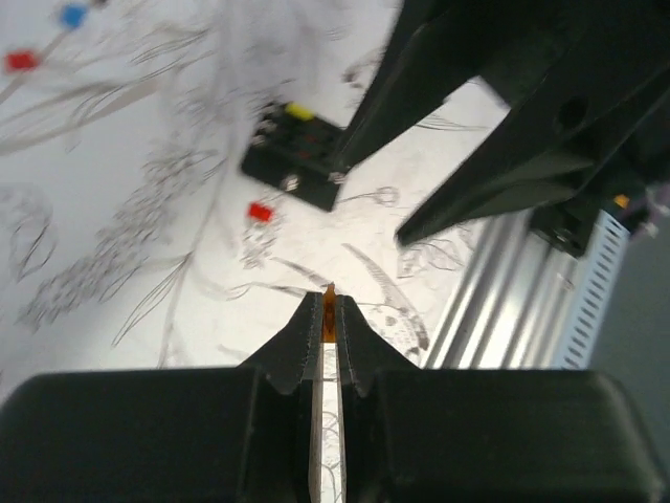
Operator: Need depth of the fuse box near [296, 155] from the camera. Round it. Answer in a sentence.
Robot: The camera is 33 cm from the fuse box near [296, 155].
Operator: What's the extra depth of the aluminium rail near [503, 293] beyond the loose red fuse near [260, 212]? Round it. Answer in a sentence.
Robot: My estimate is 6 cm.
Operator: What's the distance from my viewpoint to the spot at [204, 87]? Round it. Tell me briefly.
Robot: Roughly 34 cm.
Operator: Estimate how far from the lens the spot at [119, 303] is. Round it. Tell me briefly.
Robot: Approximately 29 cm.
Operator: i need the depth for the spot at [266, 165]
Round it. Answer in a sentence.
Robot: The depth is 34 cm.
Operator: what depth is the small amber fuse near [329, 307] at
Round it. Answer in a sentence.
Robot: I'd say 13 cm.
